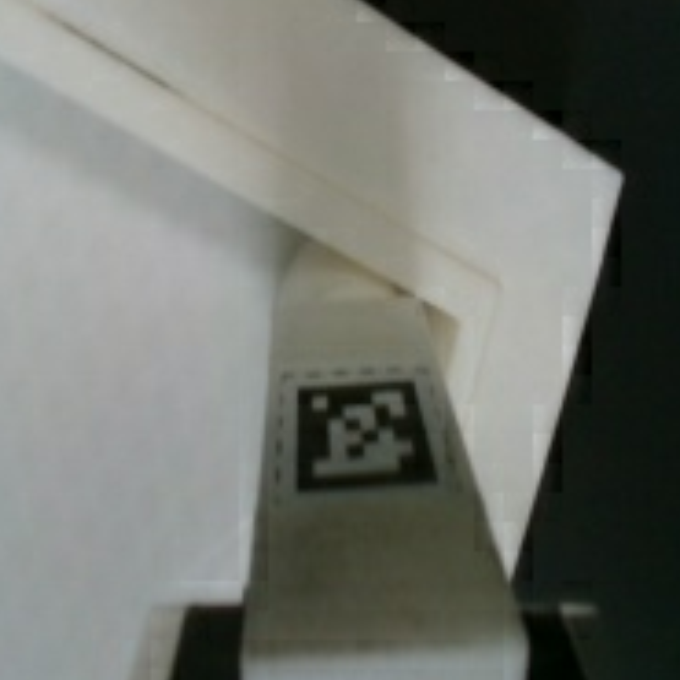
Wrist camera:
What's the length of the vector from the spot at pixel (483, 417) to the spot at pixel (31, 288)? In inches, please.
~4.3in

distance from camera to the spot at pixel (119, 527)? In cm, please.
~15.5cm

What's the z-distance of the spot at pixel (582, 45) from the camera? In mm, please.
~145mm

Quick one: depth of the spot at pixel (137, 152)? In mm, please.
~136mm

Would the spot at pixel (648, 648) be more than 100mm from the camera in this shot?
yes

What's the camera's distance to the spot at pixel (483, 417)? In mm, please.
~131mm

